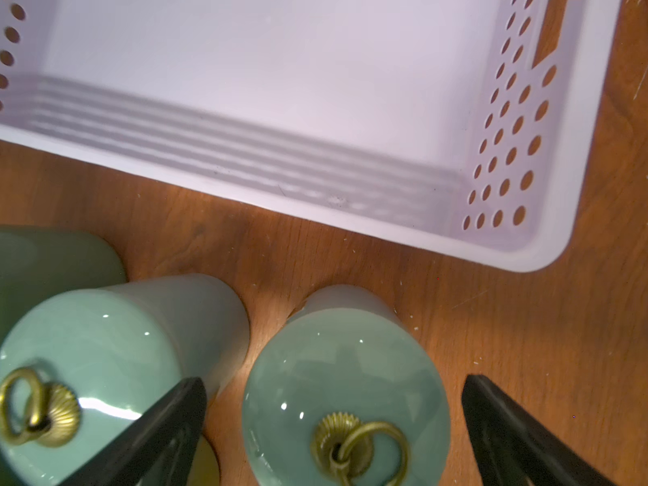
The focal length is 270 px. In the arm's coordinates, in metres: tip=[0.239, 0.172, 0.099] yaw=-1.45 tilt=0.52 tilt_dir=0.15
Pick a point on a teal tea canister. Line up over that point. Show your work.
Teal tea canister: pixel (346, 419)
Spot straight below the gripper: (337, 394)
Gap right in the image: about 0.003 m
Gap up in the image: about -0.004 m
Image right, in the arm's axes = (cos(yaw), sin(yaw)) = (cos(-1.45), sin(-1.45)) = (0.121, -0.993)
Image up, in the arm's axes = (-sin(yaw), cos(yaw)) = (0.993, 0.121)
Move = gap right * image right + gap up * image up = 0.003 * (0.121, -0.993) + (-0.004) * (0.993, 0.121) = (-0.004, -0.003) m
Target = tip + move = (0.239, 0.172) + (-0.004, -0.003) = (0.235, 0.169) m
Distance to move = sqrt((-0.004)^2 + (-0.003)^2) = 0.005 m
Lined up before the move (within 0.02 m)? 0.005 < 0.02, so yes
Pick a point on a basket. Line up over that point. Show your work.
Basket: pixel (382, 118)
Spot straight below the gripper: (337, 394)
Gap right in the image: about 0.028 m
Gap up in the image: about 0.132 m
Image right, in the arm's axes = (cos(yaw), sin(yaw)) = (cos(-1.45), sin(-1.45)) = (0.121, -0.993)
Image up, in the arm's axes = (-sin(yaw), cos(yaw)) = (0.993, 0.121)
Move = gap right * image right + gap up * image up = 0.028 * (0.121, -0.993) + 0.132 * (0.993, 0.121) = (0.134, -0.012) m
Target = tip + move = (0.239, 0.172) + (0.134, -0.012) = (0.373, 0.160) m
Distance to move = sqrt(0.134^2 + (-0.012)^2) = 0.135 m
Lined up before the move (within 0.02 m)? 0.135 >= 0.02, so no
